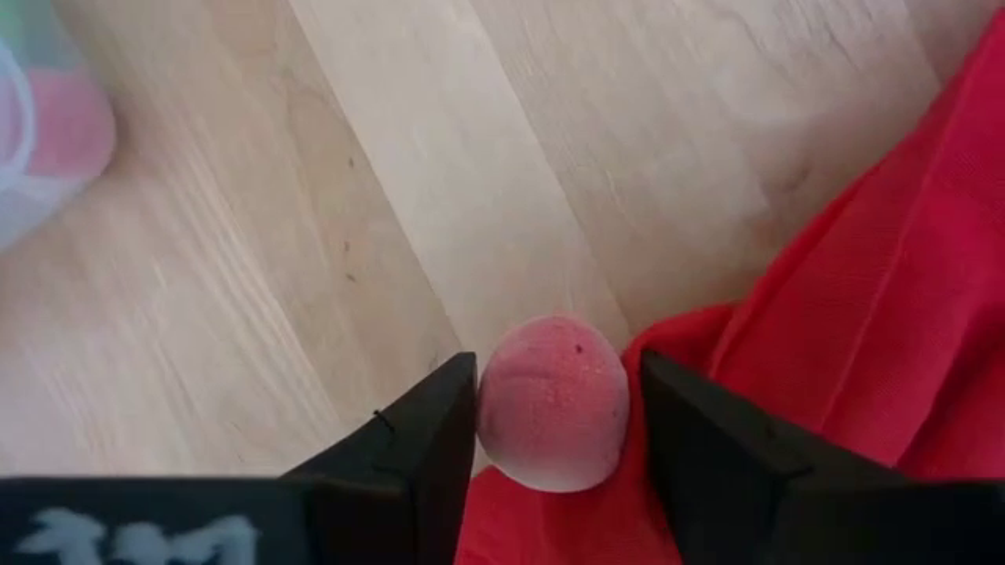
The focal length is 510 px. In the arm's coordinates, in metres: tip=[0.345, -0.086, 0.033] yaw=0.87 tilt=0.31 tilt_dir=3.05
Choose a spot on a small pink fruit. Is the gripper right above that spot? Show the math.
Small pink fruit: at (553, 404)
Spot straight below the gripper: (554, 372)
Error right in the image: about 0.001 m
Error up in the image: about -0.002 m
Image right, in the arm's axes = (cos(yaw), sin(yaw)) = (cos(0.87), sin(0.87)) = (0.645, 0.764)
Image up, in the arm's axes = (-sin(yaw), cos(yaw)) = (-0.764, 0.645)
Move = error right * image right + error up * image up = 0.001 * (0.645, 0.764) + (-0.002) * (-0.764, 0.645) = (0.002, -0.001) m
Target = tip + move = (0.345, -0.086) + (0.002, -0.001) = (0.347, -0.087) m
Length of the move = sqrt(0.002^2 + (-0.001)^2) = 0.002 m
Lined up (within 0.02 m)? 0.002 < 0.02, so yes
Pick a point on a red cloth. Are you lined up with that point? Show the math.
Red cloth: at (880, 314)
Spot straight below the gripper: (554, 372)
Error right in the image: about 0.073 m
Error up in the image: about 0.012 m
Image right, in the arm's axes = (cos(yaw), sin(yaw)) = (cos(0.87), sin(0.87)) = (0.645, 0.764)
Image up, in the arm's axes = (-sin(yaw), cos(yaw)) = (-0.764, 0.645)
Move = error right * image right + error up * image up = 0.073 * (0.645, 0.764) + 0.012 * (-0.764, 0.645) = (0.038, 0.064) m
Target = tip + move = (0.345, -0.086) + (0.038, 0.064) = (0.383, -0.022) m
Length of the move = sqrt(0.038^2 + 0.064^2) = 0.074 m
Lined up (within 0.02 m)? 0.074 >= 0.02, so no
